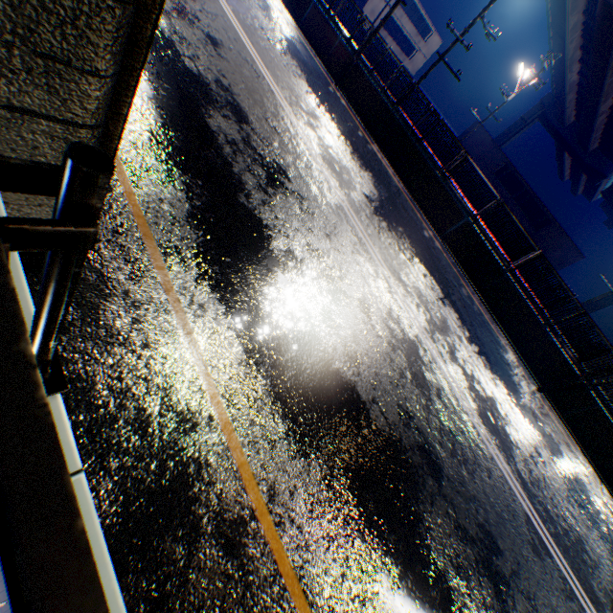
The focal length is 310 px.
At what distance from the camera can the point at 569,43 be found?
28922mm

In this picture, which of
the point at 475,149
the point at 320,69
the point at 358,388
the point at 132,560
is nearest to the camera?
the point at 132,560

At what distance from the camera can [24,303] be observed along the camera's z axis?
1545 mm

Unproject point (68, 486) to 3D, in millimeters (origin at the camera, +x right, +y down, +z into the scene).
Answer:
(-326, 246, 419)

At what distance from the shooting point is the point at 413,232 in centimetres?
1150

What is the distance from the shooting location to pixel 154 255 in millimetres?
3783

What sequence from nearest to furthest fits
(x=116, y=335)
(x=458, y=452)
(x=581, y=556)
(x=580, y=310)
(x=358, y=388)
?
(x=116, y=335) < (x=358, y=388) < (x=458, y=452) < (x=581, y=556) < (x=580, y=310)

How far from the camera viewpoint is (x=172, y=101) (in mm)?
5656

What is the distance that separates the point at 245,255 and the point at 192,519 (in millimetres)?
3446

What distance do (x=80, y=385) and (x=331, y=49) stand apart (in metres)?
19.2

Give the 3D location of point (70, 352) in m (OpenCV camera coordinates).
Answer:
(-2.10, 0.41, 2.73)

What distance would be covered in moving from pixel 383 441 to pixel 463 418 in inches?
121

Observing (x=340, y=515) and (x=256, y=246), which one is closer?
(x=340, y=515)

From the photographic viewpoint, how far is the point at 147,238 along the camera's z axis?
3.83 metres

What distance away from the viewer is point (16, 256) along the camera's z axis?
5.33ft

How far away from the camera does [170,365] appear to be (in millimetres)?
3246

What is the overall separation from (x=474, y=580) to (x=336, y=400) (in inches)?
133

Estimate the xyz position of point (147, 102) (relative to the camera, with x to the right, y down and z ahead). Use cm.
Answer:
(-268, -344, 516)

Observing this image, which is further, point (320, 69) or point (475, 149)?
point (475, 149)

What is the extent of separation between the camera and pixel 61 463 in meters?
0.43

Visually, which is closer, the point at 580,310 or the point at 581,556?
the point at 581,556

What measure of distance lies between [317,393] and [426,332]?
4.54m

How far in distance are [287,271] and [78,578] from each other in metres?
5.06
